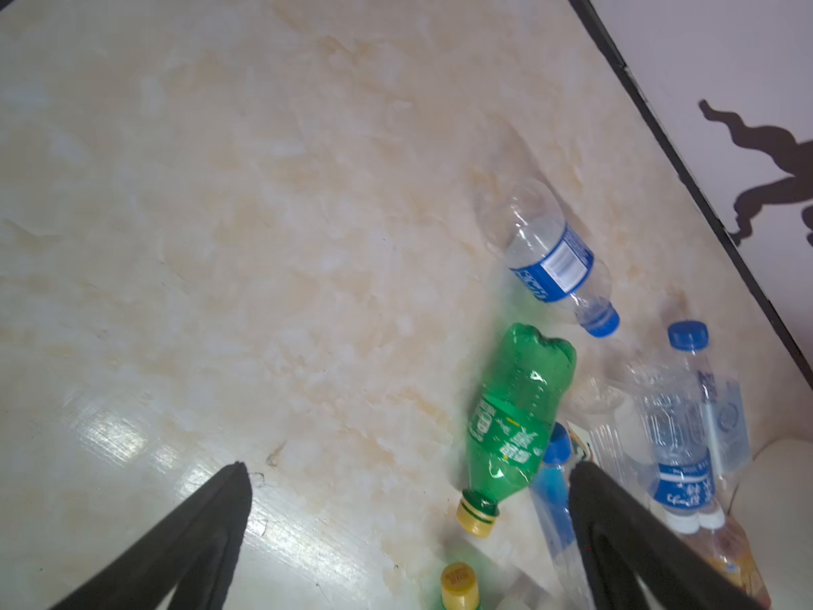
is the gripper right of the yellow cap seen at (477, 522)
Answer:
nope
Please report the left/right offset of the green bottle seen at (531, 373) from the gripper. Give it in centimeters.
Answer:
10.0 cm right or so.
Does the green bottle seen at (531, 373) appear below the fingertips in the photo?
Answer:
Nope.
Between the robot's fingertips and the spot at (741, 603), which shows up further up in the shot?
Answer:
In the shot, the robot's fingertips appear further up.
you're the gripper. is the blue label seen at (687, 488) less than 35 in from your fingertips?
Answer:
yep
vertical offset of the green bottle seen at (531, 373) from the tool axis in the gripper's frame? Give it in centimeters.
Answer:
It's 8.6 cm down.
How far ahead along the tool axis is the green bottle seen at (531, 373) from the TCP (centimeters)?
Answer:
14.9 cm forward.
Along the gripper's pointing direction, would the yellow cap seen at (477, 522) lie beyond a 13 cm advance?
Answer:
nope
